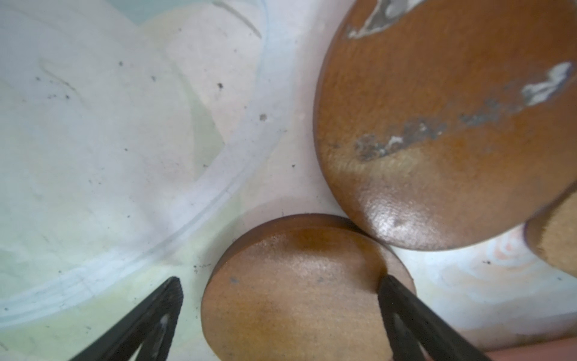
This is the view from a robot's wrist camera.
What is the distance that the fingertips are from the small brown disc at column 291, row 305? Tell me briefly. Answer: 12 mm from the fingertips.
